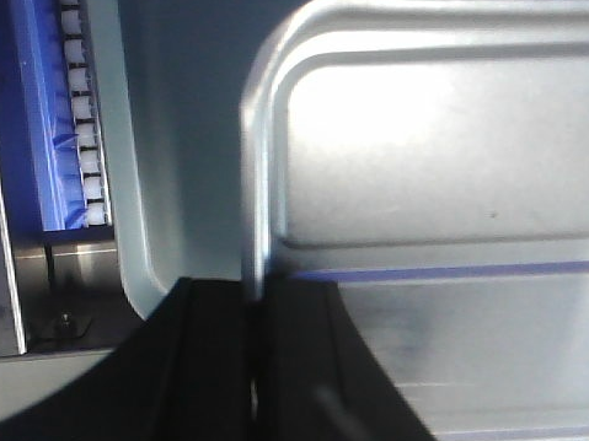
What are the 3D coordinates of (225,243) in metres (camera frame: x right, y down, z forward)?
(-0.031, 0.010, 0.269)

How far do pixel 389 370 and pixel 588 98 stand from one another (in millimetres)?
75

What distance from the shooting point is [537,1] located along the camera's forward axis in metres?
0.124

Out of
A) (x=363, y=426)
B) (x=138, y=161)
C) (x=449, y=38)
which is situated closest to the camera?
(x=363, y=426)

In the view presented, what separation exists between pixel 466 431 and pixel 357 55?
0.100 meters

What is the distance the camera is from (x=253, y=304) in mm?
108

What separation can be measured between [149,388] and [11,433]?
1.7 centimetres

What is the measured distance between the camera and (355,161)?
0.426ft

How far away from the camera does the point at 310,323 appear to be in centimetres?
9.9

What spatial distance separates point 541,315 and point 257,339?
0.266ft

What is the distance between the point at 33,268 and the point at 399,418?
222mm

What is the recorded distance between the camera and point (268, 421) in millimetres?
78

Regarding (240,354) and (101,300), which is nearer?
(240,354)

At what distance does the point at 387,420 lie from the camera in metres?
0.078

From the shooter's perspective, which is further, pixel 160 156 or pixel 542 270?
pixel 160 156

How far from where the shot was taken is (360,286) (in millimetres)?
136

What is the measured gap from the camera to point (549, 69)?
0.131m

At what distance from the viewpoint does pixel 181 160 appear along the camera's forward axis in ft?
0.859

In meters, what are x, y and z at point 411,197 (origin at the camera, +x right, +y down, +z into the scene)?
(0.025, -0.005, 0.134)

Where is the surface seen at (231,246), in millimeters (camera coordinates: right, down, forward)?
(-28, 12, 269)

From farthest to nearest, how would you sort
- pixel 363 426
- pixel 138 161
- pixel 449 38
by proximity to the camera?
pixel 138 161, pixel 449 38, pixel 363 426

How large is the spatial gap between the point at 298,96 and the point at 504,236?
0.184 ft

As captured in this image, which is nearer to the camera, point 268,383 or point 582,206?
point 268,383
